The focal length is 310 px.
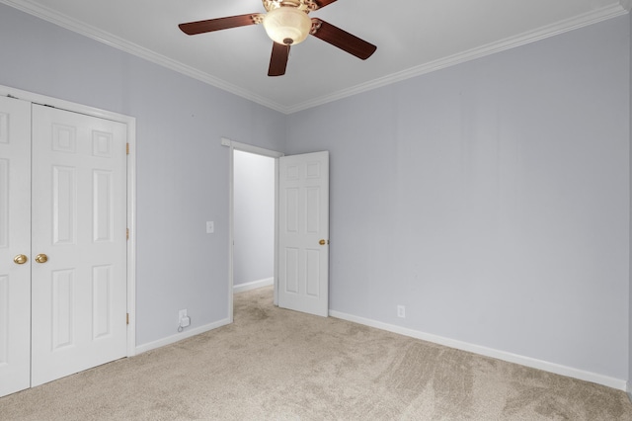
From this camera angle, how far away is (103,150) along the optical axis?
8.55 feet

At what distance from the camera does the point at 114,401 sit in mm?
2100

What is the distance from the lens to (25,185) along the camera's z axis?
2.21 metres

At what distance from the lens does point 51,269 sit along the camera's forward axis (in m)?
2.34

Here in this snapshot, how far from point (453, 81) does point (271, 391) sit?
3.09 metres

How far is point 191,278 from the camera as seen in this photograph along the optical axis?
3223 mm

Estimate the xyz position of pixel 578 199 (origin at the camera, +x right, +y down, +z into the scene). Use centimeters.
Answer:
(201, -9, 241)

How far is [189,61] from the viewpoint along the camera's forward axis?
3.05 metres

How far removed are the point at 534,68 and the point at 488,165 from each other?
2.76 feet

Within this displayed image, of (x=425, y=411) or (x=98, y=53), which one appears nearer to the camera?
(x=425, y=411)

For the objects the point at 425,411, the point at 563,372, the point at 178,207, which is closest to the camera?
the point at 425,411

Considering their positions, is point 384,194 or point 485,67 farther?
point 384,194

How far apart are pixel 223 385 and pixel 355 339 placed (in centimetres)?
138

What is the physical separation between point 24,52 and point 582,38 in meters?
4.11

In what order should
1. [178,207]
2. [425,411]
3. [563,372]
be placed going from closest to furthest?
[425,411]
[563,372]
[178,207]

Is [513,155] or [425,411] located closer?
[425,411]

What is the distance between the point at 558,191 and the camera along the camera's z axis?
97.9 inches

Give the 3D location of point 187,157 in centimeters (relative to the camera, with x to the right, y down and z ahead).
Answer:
(-131, -54, 319)

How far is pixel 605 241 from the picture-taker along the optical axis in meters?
2.31

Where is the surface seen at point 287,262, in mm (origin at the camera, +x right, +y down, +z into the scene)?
(-375, 692, 4191)

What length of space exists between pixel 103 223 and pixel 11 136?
0.83 meters

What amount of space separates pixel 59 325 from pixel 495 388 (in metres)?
3.26

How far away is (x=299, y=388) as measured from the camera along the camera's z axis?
227 cm
